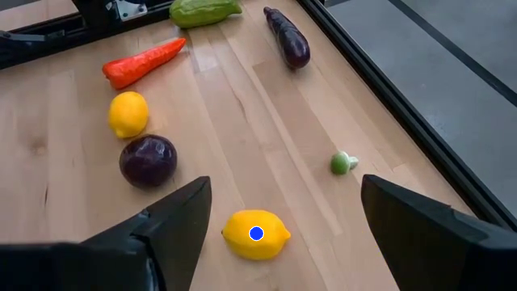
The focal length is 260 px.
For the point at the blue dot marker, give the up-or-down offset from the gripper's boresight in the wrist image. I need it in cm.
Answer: It's 11.9 centimeters down.
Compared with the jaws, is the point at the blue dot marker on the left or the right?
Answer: It's left for the point at the blue dot marker.
